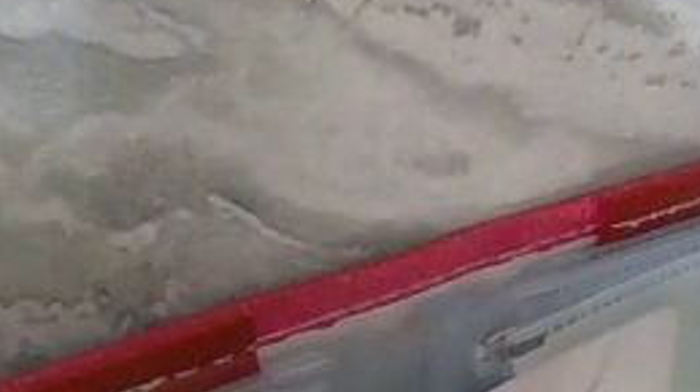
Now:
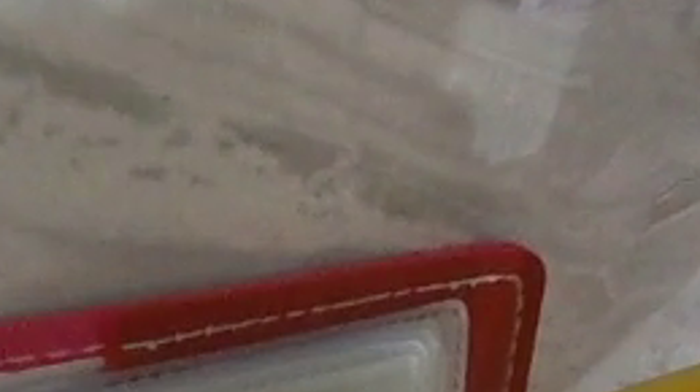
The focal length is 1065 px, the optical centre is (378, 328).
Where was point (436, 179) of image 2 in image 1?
out of view
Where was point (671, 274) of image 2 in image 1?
out of view
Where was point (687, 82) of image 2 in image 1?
out of view
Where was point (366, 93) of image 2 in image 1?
out of view
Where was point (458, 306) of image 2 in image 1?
out of view
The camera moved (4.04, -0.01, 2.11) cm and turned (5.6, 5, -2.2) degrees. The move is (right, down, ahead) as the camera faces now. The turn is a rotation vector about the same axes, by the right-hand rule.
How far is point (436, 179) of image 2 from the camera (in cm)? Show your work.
Match in image 1: out of view, so can't triangulate
Depth by eye ≈ 11.8 cm
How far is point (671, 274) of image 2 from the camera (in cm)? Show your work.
Match in image 1: out of view, so can't triangulate
Depth by eye ≈ 15.5 cm
